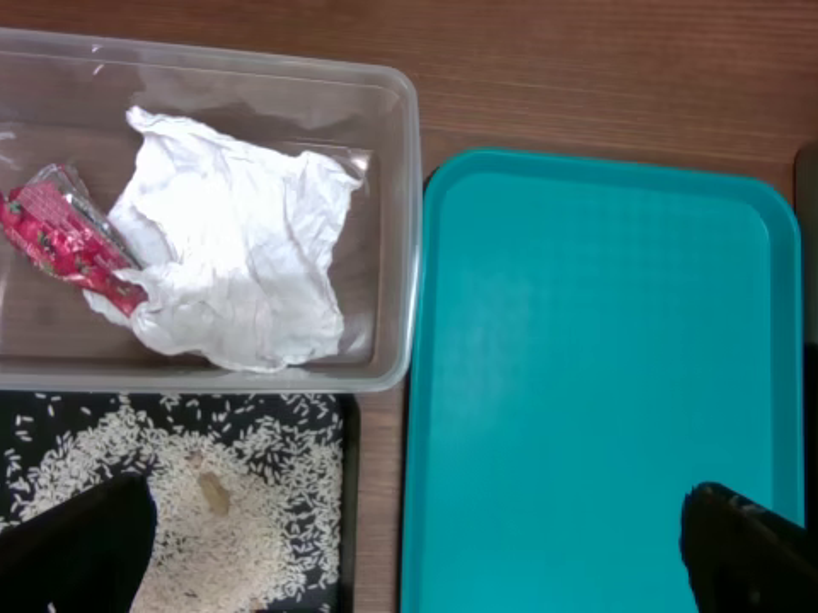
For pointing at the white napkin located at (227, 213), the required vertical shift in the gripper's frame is down.
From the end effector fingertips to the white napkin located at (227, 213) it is 32.2cm.
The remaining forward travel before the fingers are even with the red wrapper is 26.1cm.
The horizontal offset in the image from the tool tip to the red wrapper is 23.3cm left.
